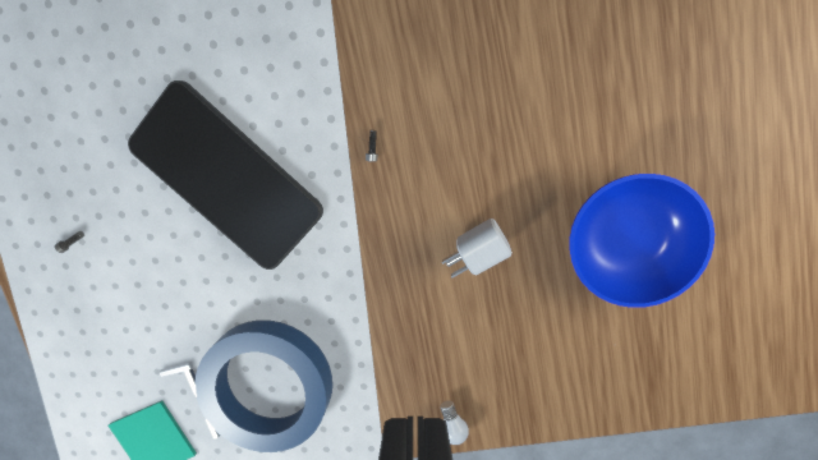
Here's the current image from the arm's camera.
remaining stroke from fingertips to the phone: 29 centimeters
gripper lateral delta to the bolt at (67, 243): 28 centimeters left
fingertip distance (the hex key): 39 centimeters
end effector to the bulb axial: 24 centimeters
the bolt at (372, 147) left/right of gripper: Left
